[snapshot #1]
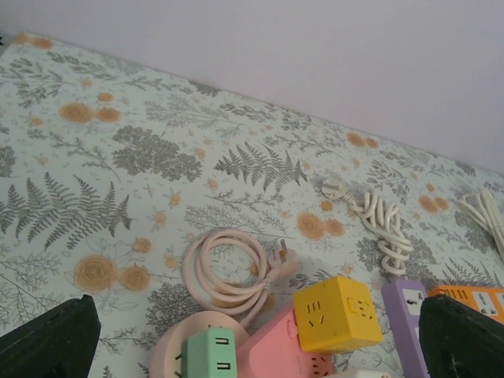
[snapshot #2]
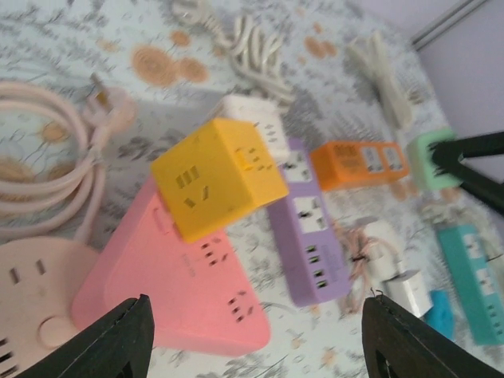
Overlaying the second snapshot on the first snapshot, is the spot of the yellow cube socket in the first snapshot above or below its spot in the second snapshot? below
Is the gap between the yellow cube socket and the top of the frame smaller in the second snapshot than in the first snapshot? yes
